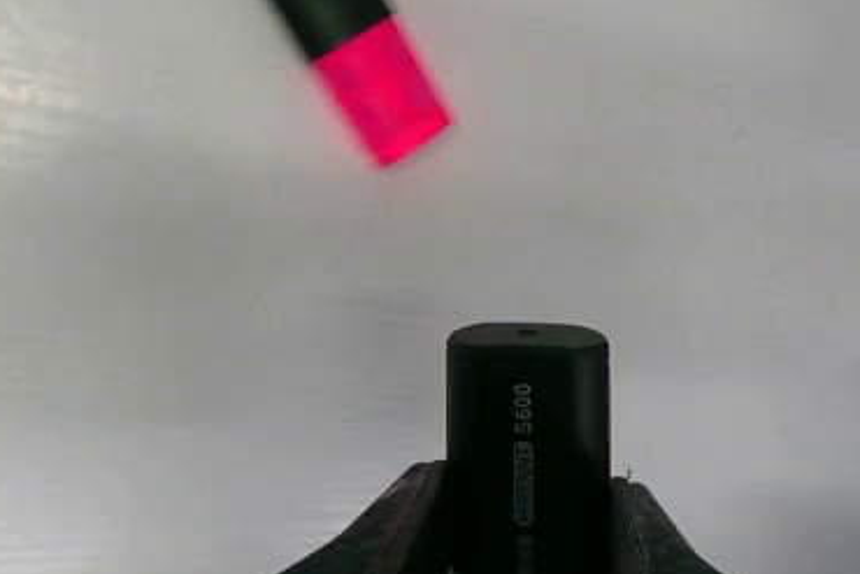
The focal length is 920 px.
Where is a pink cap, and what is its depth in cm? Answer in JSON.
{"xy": [370, 73], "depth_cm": 23.4}
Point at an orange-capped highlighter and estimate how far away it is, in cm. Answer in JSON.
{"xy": [526, 384], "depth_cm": 13.2}
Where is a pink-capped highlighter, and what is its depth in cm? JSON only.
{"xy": [345, 26], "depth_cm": 22.9}
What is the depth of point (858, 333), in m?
0.356
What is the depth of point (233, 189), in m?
0.239
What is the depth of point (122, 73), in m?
0.221
